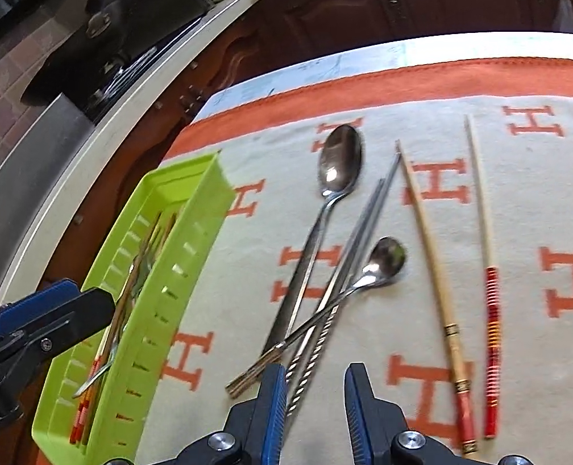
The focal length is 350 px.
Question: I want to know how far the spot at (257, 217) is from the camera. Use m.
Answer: 0.296 m

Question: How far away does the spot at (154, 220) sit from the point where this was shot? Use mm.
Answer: 367 mm

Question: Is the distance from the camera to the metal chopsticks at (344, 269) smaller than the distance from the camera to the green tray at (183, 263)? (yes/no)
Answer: Yes

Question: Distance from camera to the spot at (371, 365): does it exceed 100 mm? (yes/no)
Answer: Yes

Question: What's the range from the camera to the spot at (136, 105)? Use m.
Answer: 0.486 m

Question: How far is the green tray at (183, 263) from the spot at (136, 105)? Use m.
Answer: 0.347 m

